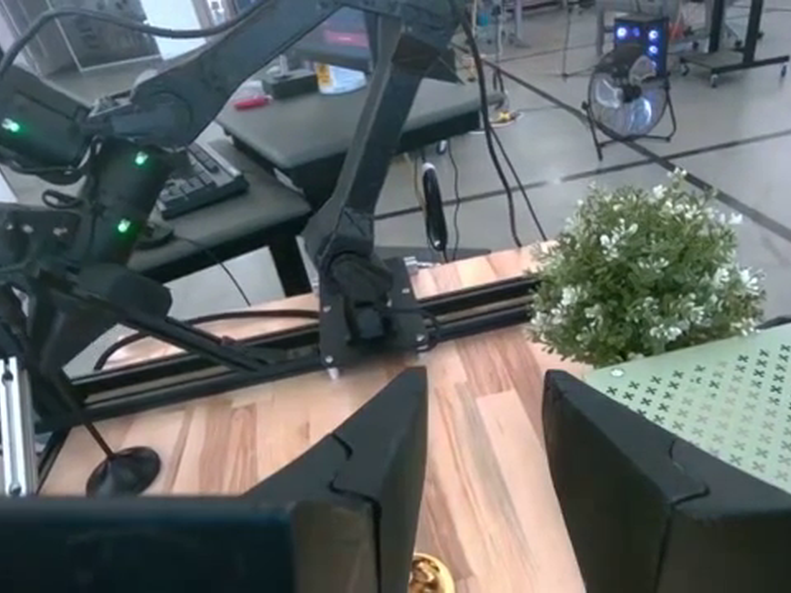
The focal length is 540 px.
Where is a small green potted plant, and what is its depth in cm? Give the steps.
Position in the image: (650, 294)
Opposite edges: (538, 290), (736, 244)
Size in pixels = sqrt((736 - 538)**2 + (290 - 244)**2) = 203 px
Real size ~ 15.2 cm
Depth = focal length * real size / size in pixels = 540 * 15.2 / 203 = 40.4 cm
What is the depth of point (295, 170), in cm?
88.4
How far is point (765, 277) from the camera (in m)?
2.042
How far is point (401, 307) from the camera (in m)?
0.659
